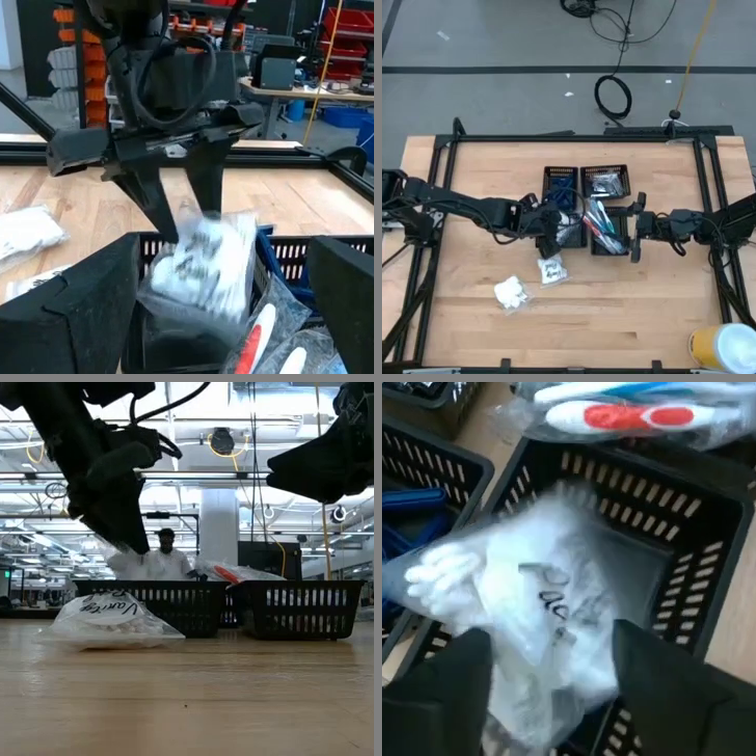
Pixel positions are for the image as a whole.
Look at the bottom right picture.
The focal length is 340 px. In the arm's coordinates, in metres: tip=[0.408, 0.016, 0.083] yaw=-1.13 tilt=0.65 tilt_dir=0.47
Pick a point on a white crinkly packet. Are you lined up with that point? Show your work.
White crinkly packet: pixel (529, 611)
Going straight down, the gripper lands at: (549, 635)
Gap right in the image ≈ -0.008 m
Gap up in the image ≈ 0.008 m
Image right, in the arm's axes = (cos(yaw), sin(yaw)) = (cos(-1.13), sin(-1.13)) = (0.427, -0.904)
Image up, in the arm's axes = (-sin(yaw), cos(yaw)) = (0.904, 0.427)
Move = gap right × image right + gap up × image up = -0.008 × (0.427, -0.904) + 0.008 × (0.904, 0.427) = (0.004, 0.011) m
New position = tip + move = (0.408, 0.016) + (0.004, 0.011) = (0.412, 0.027) m
Length of the move = √(0.004² + 0.011²) = 0.012 m
Lined up (within 0.02 m)? 0.012 < 0.02, so yes
